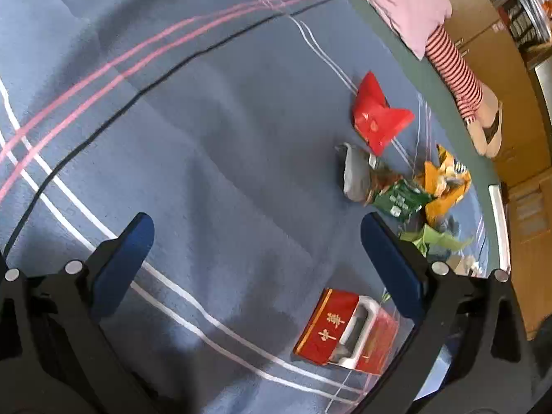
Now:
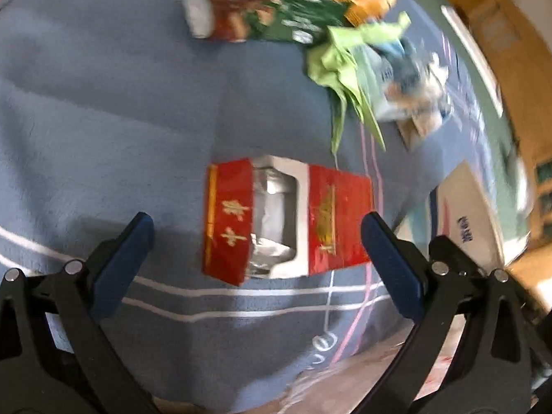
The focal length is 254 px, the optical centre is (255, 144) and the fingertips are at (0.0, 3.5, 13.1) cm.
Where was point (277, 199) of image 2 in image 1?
[353, 321]
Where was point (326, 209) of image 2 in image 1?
[373, 333]
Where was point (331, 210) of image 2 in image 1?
[375, 335]
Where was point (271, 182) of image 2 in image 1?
[359, 311]
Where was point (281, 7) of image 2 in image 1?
[394, 186]
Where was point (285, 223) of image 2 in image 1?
[351, 336]
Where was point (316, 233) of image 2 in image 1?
[366, 346]
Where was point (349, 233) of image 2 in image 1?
[377, 353]
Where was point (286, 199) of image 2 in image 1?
[357, 322]
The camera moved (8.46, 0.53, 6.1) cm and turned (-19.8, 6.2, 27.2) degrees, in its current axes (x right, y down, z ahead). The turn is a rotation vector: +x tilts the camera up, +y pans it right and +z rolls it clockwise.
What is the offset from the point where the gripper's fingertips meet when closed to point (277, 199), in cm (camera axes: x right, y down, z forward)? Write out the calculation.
Same point in image 1: (353, 321)
Lens distortion: too large to triangulate
Depth ≈ 11.6 cm
Right of the camera = (x - centre x) * depth / focal length = (277 - 255) * 11.6 / 254 = 1.0 cm
Down from the camera = (y - centre y) * depth / focal length = (199 - 144) * 11.6 / 254 = 2.5 cm
Offset = (right, down, depth) - fingertips = (1.0, 2.5, 11.6) - (0.0, 3.5, 13.1) = (1.0, -1.0, -1.5) cm
Between the fingers? maybe
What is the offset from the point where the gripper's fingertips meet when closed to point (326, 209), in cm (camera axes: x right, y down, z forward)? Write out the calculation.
Same point in image 1: (373, 333)
Lens distortion: too large to triangulate
Depth ≈ 12.2 cm
Right of the camera ≈ 3.6 cm
Down from the camera ≈ 3.3 cm
Offset = (right, down, depth) - fingertips = (3.6, 3.3, 12.2) - (0.0, 3.5, 13.1) = (3.6, -0.2, -0.9) cm
Between the fingers? maybe
